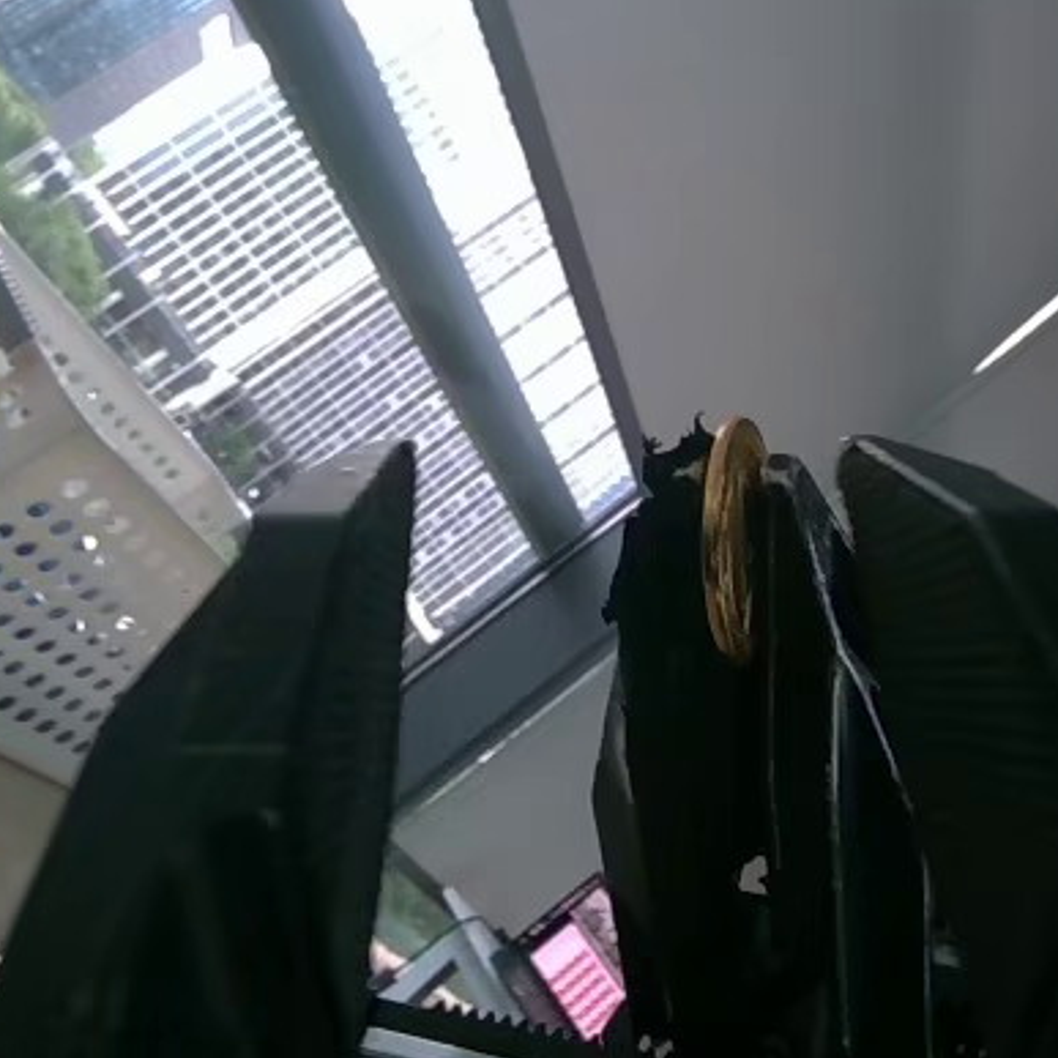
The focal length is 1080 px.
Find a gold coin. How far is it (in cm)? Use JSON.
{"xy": [736, 537], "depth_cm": 9.9}
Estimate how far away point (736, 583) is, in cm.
9.9
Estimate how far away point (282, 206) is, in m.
1.088
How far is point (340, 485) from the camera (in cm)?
8.4
